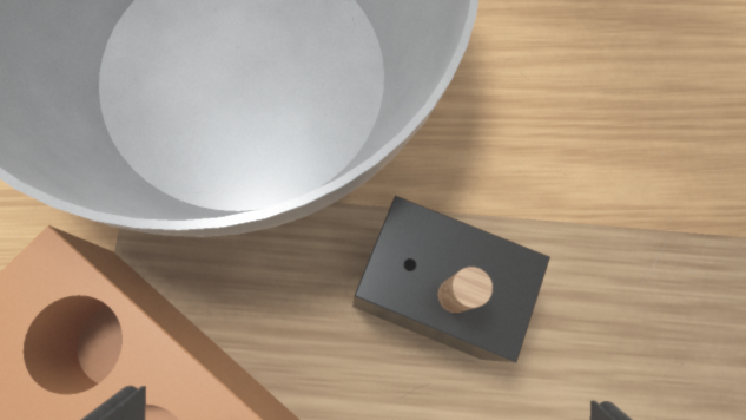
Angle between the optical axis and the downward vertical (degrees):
14 deg
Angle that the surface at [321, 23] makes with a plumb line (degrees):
90 deg
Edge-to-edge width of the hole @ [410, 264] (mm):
5 millimetres
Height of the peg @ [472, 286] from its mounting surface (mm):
27 millimetres
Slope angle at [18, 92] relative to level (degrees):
74 deg
